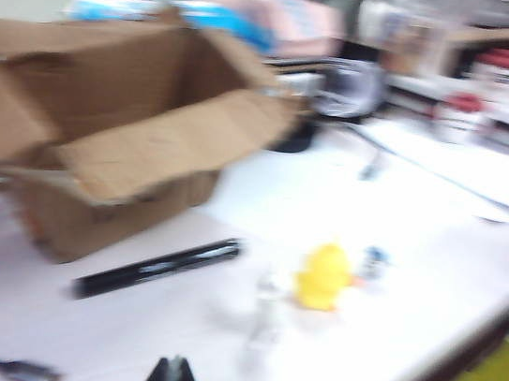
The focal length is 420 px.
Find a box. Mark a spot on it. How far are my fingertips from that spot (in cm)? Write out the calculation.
Where the fingertips would meet: pixel (175, 372), depth ≈ 9.5 cm
Box: pixel (95, 114), depth ≈ 38.9 cm
Ahead = object depth - fingertip depth = 38.9 - 9.5 = 29.4 cm
Right of the fingertips ≈ -10.2 cm
Down from the fingertips ≈ -11.8 cm
Distance = √(ahead² + right² + down²) = √(29.4² + (-10.2)² + (-11.8)²) = 33.3 cm
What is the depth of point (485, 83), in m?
0.669
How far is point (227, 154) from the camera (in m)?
0.308
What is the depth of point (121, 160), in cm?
26.3
